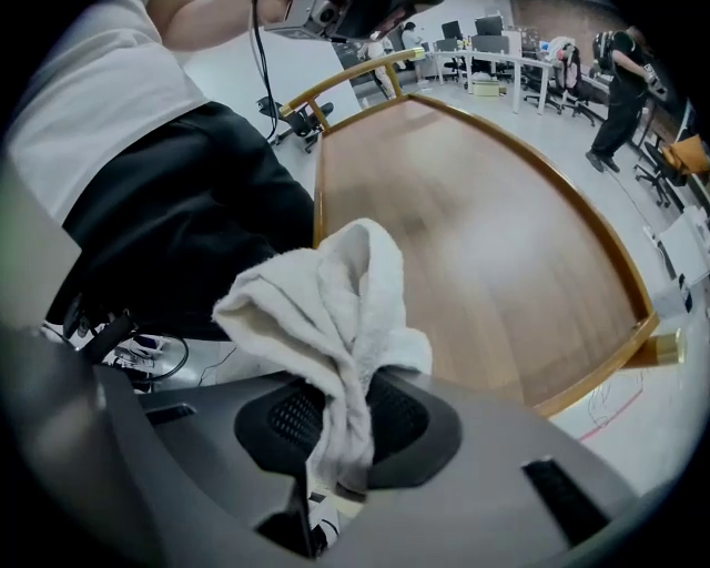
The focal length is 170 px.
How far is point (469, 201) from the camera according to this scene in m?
0.154

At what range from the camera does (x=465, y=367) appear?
0.106 metres

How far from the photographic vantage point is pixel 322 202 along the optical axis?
242mm

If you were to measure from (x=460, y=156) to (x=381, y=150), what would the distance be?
0.137 m

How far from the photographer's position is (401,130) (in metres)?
0.256

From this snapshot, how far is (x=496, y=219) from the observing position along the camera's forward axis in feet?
0.446

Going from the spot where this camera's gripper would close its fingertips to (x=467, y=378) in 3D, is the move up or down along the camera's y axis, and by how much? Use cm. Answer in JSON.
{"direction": "down", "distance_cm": 2.3}

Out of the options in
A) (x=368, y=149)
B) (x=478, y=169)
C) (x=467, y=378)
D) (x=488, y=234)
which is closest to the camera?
(x=467, y=378)

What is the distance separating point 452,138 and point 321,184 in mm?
232

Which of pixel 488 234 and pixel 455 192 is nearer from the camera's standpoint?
pixel 488 234

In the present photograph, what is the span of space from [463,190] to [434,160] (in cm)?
7.5

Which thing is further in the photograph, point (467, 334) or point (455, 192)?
point (455, 192)

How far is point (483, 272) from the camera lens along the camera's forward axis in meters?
0.128

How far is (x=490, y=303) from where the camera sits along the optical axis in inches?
4.63

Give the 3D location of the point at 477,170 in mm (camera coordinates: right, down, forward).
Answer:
(156, -143, 161)

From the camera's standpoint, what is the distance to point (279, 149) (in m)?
2.163

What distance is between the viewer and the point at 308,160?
1.926 meters

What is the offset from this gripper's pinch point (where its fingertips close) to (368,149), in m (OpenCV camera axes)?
(0.033, -0.303, 0.158)

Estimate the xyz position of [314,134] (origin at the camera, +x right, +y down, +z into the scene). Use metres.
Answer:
(-0.607, -2.213, 1.992)

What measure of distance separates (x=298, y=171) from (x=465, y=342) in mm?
2430

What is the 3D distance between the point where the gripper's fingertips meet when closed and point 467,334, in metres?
0.094

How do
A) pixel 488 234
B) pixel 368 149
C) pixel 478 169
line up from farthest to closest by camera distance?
1. pixel 368 149
2. pixel 478 169
3. pixel 488 234

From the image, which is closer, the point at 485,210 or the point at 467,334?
the point at 467,334

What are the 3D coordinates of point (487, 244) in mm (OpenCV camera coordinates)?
(126, -36, 133)

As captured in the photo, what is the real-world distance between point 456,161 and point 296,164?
97.46 inches

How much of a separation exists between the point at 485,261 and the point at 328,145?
418 millimetres
